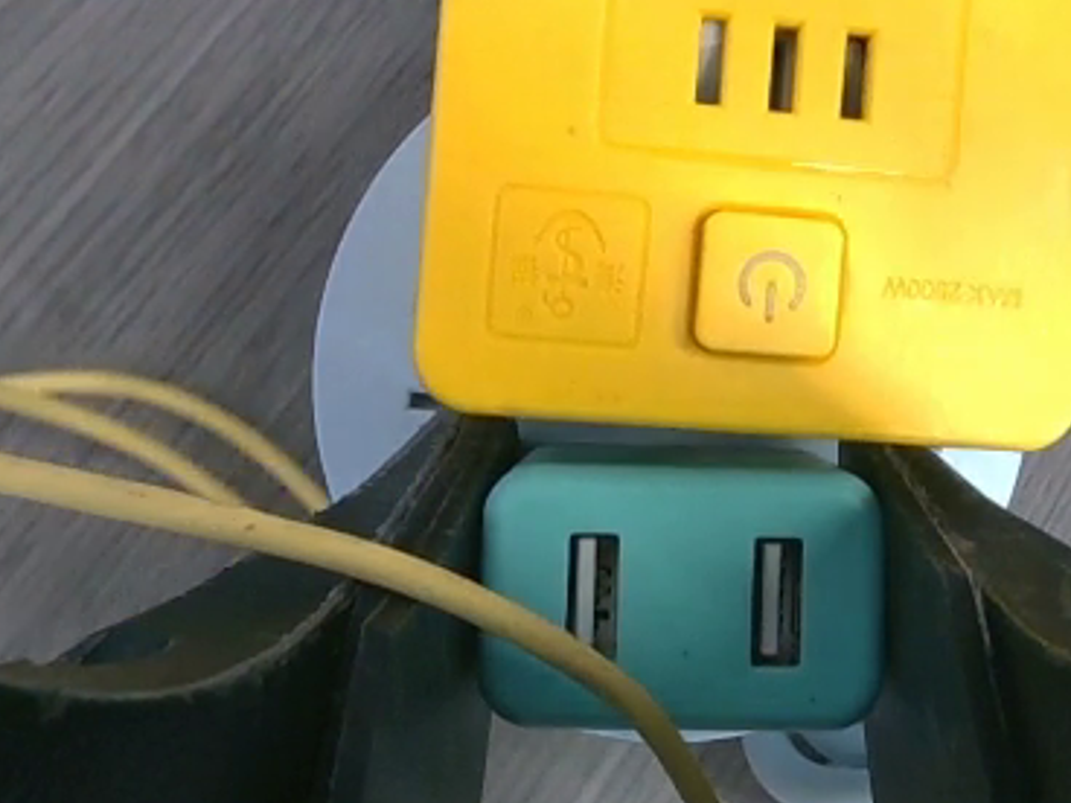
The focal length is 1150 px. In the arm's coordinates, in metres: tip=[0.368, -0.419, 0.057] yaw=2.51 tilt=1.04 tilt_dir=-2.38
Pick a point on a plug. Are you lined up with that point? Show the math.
Plug: pixel (772, 97)
Going straight down, the gripper lands at: (675, 434)
Offset right in the picture ≈ -0.006 m, ignoring height (the point only appears right of the landing spot because of the viewpoint)
Offset up in the picture ≈ 0.028 m
Picture right, in the arm's axes = (cos(yaw), sin(yaw)) = (cos(2.51), sin(2.51)) = (-0.807, 0.590)
Picture up, in the arm's axes = (-sin(yaw), cos(yaw)) = (-0.590, -0.807)
Move = offset right * picture right + offset up * picture up = -0.006 * (-0.807, 0.590) + 0.028 * (-0.590, -0.807) = (-0.012, -0.026) m
Target = tip + move = (0.368, -0.419) + (-0.012, -0.026) = (0.356, -0.445) m
Length of the move = sqrt((-0.012)^2 + (-0.026)^2) = 0.029 m
Lined up (within 0.02 m)? 0.029 >= 0.02, so no
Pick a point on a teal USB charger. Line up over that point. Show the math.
Teal USB charger: pixel (720, 571)
Going straight down, the gripper lands at: (675, 434)
Offset right in the picture ≈ -0.006 m, ignoring height (the point only appears right of the landing spot because of the viewpoint)
Offset up in the picture ≈ -0.014 m
Picture right, in the arm's axes = (cos(yaw), sin(yaw)) = (cos(2.51), sin(2.51)) = (-0.807, 0.590)
Picture up, in the arm's axes = (-sin(yaw), cos(yaw)) = (-0.590, -0.807)
Move = offset right * picture right + offset up * picture up = -0.006 * (-0.807, 0.590) + (-0.014) * (-0.590, -0.807) = (0.013, 0.008) m
Target = tip + move = (0.368, -0.419) + (0.013, 0.008) = (0.381, -0.411) m
Length of the move = sqrt(0.013^2 + 0.008^2) = 0.015 m
Lined up already (within 0.02 m)? 0.015 < 0.02, so yes
